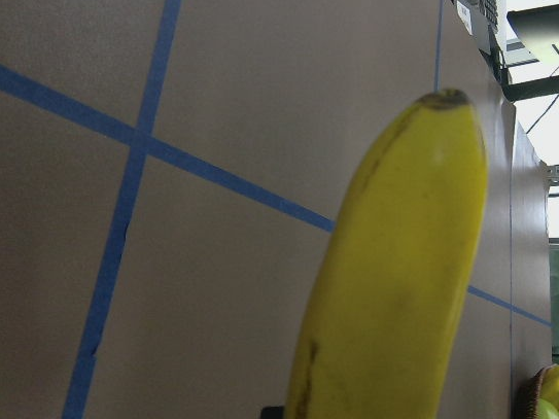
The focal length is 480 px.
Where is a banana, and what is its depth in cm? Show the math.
Position in the image: (386, 301)
Opposite edges: (330, 244), (469, 278)
Apparent span = sqrt((469 - 330)^2 + (278 - 244)^2) = 143 px
Real span ≈ 3.6 cm
Depth = focal length * real span / apparent span = 480 * 3.6 / 143 = 12.1 cm
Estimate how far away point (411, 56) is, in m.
0.560
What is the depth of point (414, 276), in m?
0.112
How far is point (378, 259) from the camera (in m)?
0.112
